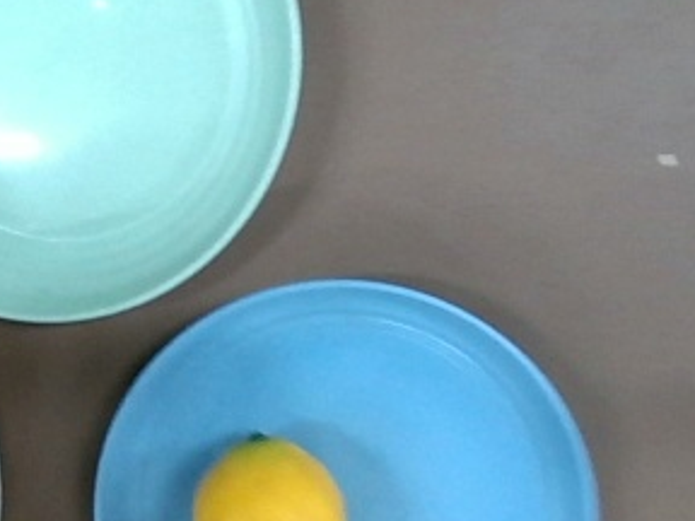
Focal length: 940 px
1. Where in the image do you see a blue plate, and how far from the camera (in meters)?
479,476, 0.366 m
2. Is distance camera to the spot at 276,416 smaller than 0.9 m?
yes
